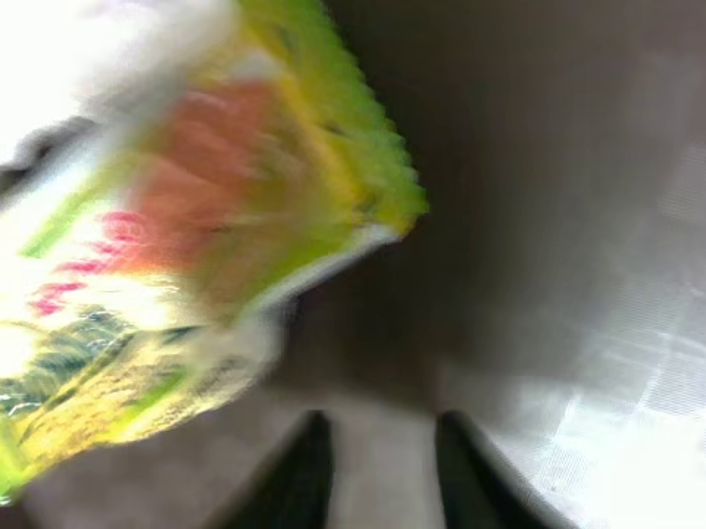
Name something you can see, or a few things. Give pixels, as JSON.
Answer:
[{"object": "wrapper", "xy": [156, 252]}]

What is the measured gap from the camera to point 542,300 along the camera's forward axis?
0.300 feet

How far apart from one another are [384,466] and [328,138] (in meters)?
0.075

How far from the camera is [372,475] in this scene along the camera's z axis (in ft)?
0.364

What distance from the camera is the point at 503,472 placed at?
0.215ft

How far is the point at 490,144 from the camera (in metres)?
0.086

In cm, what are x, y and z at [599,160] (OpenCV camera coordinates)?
(4.4, -1.9, 8.3)

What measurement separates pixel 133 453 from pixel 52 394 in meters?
0.037

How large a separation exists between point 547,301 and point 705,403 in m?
0.037

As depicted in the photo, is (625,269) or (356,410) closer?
(625,269)

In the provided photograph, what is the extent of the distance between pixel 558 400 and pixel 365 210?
0.188 ft

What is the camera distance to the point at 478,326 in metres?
0.096

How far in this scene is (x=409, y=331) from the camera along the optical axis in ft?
0.326

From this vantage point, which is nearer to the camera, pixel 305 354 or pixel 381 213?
pixel 381 213

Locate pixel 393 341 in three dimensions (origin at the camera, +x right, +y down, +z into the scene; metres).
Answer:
(0.009, 0.016, 0.101)

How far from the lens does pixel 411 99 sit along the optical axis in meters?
0.087

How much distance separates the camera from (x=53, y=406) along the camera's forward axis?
9.8 cm
